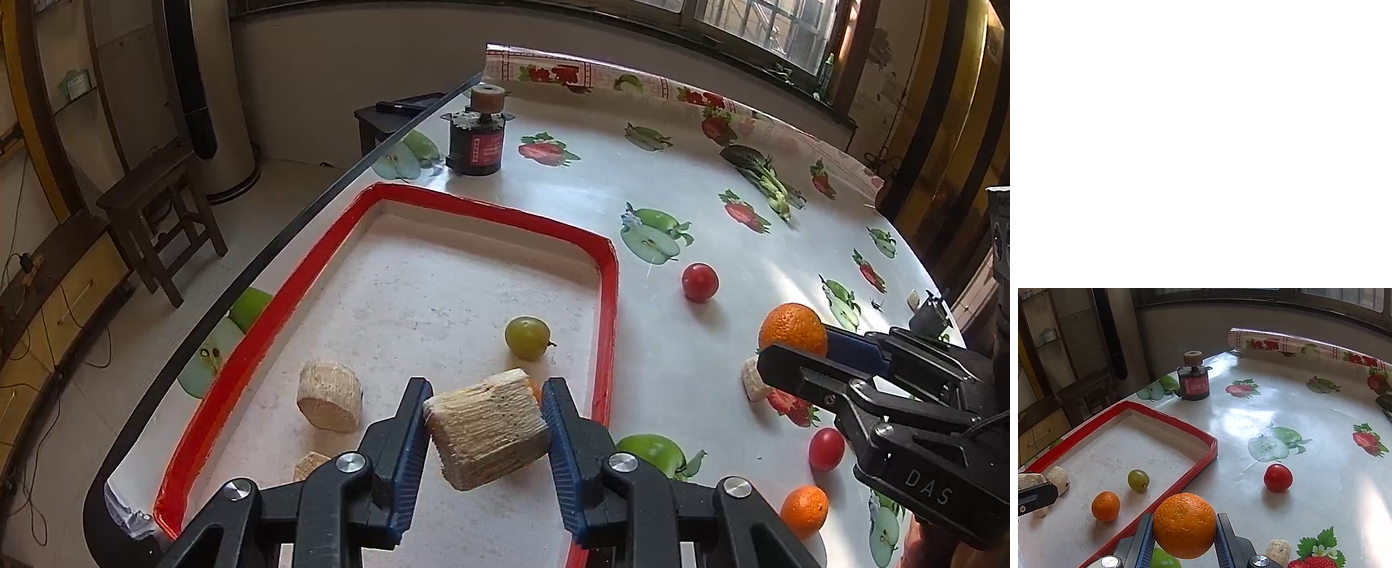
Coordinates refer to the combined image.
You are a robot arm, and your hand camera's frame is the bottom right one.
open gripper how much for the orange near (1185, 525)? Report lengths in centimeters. 3.1 cm
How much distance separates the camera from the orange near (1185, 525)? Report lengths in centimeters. 10.5 cm
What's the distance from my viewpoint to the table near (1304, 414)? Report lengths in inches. 13.6 in
